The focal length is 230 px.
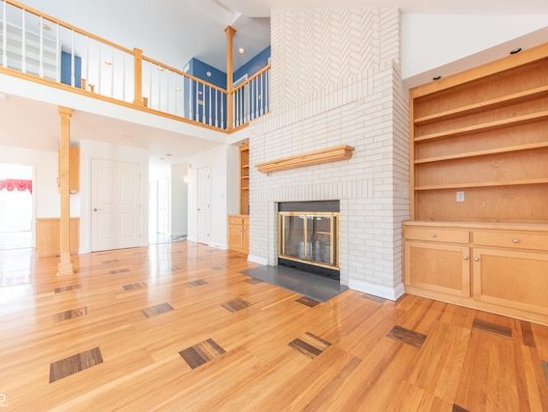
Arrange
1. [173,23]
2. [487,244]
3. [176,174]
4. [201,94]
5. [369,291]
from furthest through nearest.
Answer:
[176,174] → [201,94] → [173,23] → [369,291] → [487,244]

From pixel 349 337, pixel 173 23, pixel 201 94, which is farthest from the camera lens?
pixel 201 94

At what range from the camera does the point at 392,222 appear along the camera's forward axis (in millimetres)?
2347

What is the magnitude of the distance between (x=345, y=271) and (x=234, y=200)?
330 cm

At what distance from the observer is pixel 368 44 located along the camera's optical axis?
261 cm

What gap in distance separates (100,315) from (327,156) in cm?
269

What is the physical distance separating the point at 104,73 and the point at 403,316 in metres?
9.39

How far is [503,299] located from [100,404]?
290cm

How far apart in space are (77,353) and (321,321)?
65.6 inches

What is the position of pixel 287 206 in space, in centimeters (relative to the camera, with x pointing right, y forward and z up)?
(22, 362, -2)

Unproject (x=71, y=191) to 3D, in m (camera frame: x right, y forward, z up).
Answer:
(-4.40, 5.41, 0.31)

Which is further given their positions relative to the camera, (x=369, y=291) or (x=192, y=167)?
(x=192, y=167)

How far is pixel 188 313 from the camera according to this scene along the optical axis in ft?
6.96

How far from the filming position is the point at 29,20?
18.1 ft

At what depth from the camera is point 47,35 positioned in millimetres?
6029

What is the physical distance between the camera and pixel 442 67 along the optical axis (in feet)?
7.44

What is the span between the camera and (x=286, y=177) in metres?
3.53

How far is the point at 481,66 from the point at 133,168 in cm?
647

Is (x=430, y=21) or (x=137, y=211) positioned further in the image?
(x=137, y=211)

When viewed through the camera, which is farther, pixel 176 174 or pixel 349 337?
pixel 176 174

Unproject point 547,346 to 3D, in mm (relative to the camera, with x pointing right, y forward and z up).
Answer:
(1841, 1469, -945)

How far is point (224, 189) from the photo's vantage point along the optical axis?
534cm

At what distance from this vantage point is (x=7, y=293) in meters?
2.66
